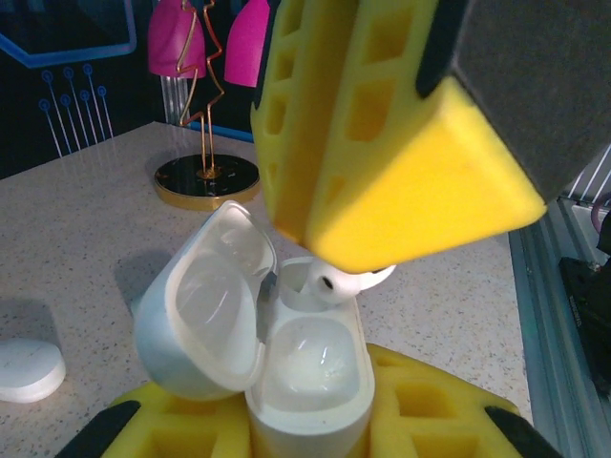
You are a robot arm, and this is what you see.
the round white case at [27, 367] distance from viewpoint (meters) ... 0.264
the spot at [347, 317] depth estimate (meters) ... 0.076
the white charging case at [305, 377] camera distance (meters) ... 0.065
